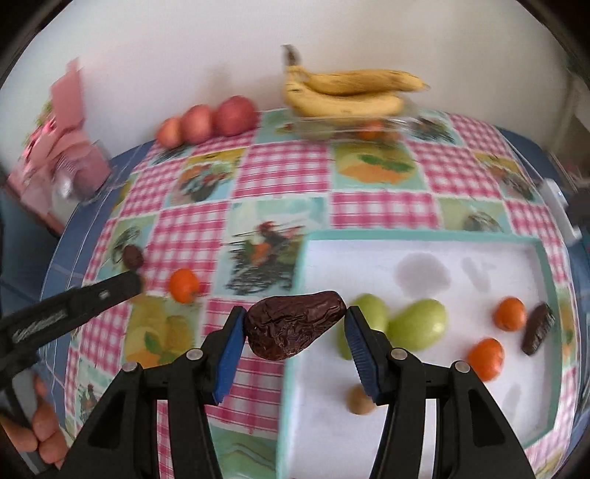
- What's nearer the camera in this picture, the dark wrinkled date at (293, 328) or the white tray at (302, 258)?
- The dark wrinkled date.
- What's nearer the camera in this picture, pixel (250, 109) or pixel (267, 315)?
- Pixel (267, 315).
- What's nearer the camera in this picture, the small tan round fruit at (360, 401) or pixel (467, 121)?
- The small tan round fruit at (360, 401).
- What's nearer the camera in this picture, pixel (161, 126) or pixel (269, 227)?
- Pixel (269, 227).
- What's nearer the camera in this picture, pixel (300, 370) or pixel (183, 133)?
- Pixel (300, 370).
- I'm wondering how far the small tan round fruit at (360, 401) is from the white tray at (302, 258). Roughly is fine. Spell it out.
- Twelve centimetres.
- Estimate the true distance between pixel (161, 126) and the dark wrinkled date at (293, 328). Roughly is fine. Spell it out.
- Forty-eight centimetres.
